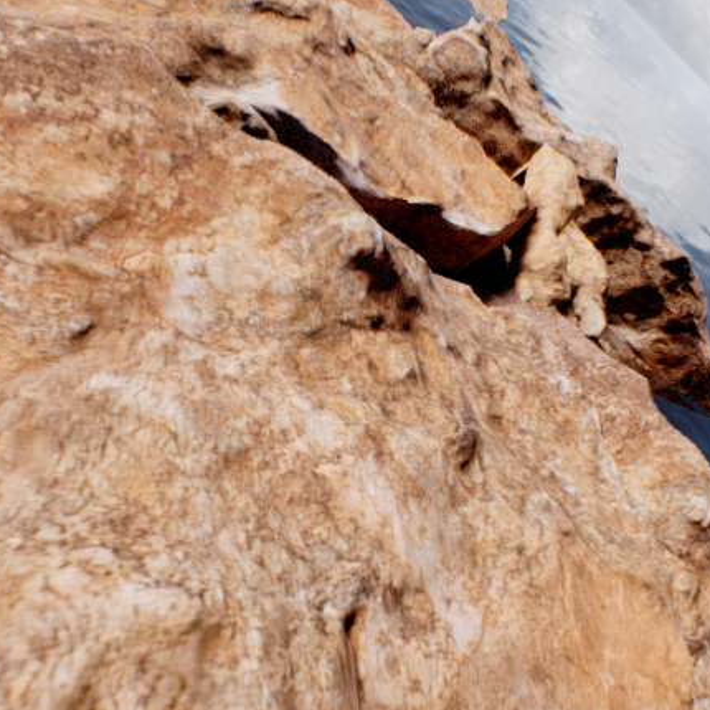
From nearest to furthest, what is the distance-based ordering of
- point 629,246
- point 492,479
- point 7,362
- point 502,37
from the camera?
point 7,362
point 492,479
point 629,246
point 502,37

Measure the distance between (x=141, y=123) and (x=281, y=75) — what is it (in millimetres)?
9839

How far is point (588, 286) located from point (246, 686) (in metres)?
42.5

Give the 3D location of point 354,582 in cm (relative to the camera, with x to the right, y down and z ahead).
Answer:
(2, 597, 1363)

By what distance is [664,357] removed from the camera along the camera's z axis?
187 feet

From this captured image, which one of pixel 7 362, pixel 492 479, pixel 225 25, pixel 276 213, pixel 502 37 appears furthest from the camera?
pixel 502 37

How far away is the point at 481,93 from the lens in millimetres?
51351

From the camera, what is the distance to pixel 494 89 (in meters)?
52.5

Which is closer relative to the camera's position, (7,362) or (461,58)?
(7,362)

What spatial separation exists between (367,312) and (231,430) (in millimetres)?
8008

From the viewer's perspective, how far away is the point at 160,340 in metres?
16.6

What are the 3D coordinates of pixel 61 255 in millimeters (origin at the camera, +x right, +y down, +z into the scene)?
(-8493, -2885, 16561)

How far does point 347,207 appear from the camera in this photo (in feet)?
80.8

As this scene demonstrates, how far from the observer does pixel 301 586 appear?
506 inches

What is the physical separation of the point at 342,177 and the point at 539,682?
23945mm

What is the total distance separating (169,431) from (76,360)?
326 centimetres

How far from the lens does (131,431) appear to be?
46.2 feet

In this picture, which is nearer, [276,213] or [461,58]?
[276,213]

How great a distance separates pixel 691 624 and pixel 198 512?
3004 cm

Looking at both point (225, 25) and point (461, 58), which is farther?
point (461, 58)

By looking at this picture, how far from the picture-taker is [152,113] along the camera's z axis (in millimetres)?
20683

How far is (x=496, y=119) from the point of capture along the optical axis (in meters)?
51.6

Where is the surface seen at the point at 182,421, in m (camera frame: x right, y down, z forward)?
(-4.63, 1.86, 14.84)
